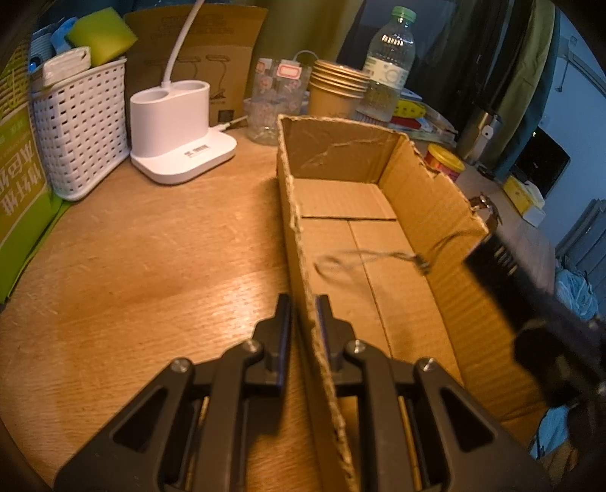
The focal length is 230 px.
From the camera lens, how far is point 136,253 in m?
0.133

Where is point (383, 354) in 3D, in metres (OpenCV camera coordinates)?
(0.030, 0.039, 0.073)

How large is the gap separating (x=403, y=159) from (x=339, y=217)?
8.8cm

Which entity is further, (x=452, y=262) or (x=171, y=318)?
(x=452, y=262)

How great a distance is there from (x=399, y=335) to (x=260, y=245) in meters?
0.115

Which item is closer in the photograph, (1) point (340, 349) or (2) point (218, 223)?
(1) point (340, 349)

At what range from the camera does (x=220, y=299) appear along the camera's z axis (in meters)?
0.131

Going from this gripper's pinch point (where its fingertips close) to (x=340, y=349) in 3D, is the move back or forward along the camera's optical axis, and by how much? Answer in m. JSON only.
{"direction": "back", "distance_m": 0.052}

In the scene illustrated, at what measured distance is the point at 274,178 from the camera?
0.219 m

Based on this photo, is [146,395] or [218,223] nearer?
[146,395]

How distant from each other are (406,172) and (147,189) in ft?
0.782

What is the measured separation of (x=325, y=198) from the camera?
20.6cm

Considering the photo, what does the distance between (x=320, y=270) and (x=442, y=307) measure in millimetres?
100

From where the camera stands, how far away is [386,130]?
192 millimetres

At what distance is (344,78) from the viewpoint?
213 millimetres

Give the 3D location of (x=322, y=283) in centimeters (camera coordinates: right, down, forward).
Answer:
(1.5, 2.6, 15.2)

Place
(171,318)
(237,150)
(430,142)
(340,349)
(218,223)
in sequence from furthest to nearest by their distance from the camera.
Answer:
(430,142) → (237,150) → (218,223) → (171,318) → (340,349)

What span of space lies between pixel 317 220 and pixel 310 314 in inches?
4.52

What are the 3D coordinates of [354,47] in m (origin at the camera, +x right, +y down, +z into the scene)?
(0.128, -0.468, 0.397)

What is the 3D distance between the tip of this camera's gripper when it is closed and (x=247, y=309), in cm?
3.2

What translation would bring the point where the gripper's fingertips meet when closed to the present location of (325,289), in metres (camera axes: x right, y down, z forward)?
(0.016, -0.005, 0.019)

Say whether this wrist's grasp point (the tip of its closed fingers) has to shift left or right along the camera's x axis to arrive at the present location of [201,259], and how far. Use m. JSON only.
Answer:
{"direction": "left", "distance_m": 0.066}

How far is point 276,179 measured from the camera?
21.9cm

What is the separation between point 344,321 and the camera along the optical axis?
0.096 m

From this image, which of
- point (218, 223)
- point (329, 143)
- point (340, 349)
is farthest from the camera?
point (329, 143)

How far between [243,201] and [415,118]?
1.532ft

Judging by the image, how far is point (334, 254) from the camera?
169mm
